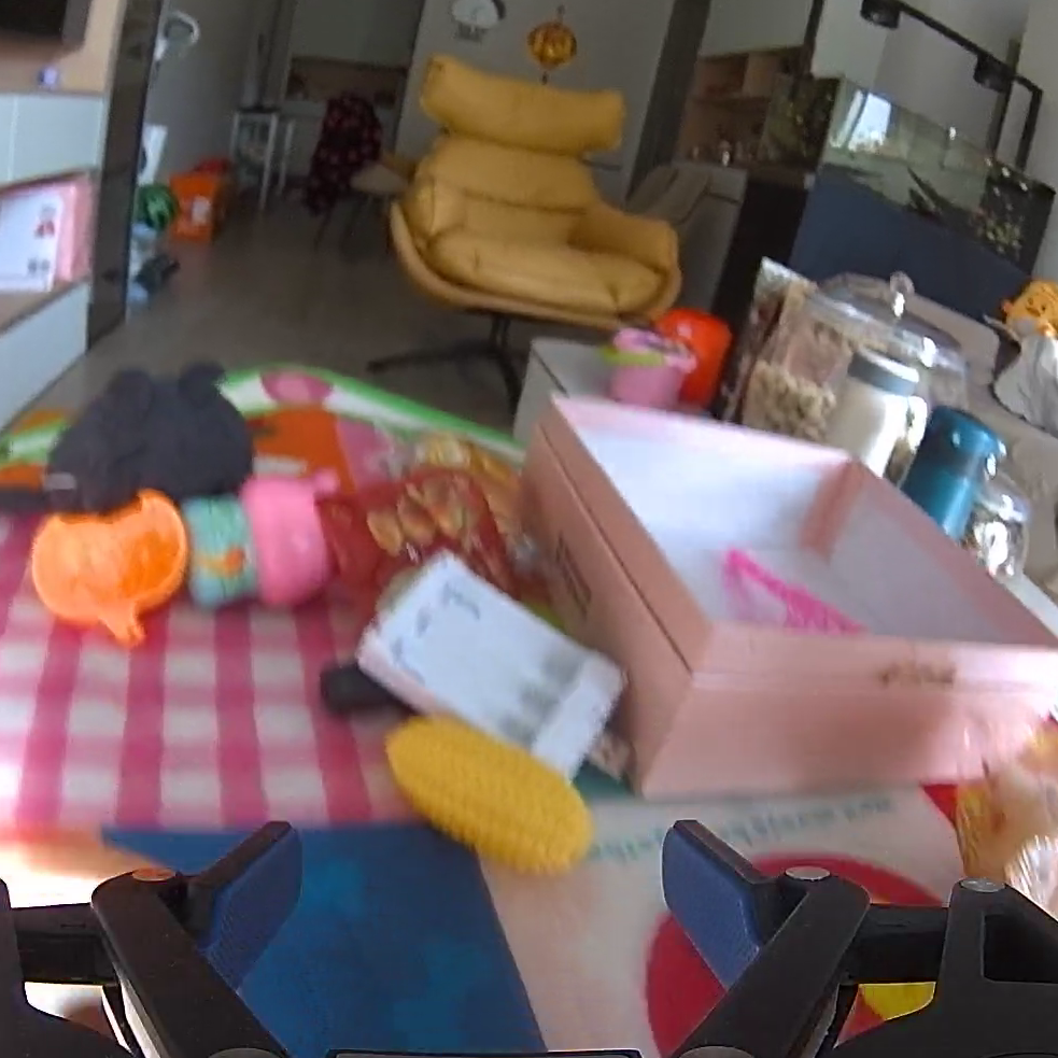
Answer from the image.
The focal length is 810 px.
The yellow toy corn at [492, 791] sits 8.8 in from the camera.
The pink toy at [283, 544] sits 11.4 in from the camera.
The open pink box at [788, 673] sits 9.5 in from the camera.
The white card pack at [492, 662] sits 10.4 in from the camera.
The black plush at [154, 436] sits 11.2 in from the camera.
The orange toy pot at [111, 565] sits 10.5 in from the camera.
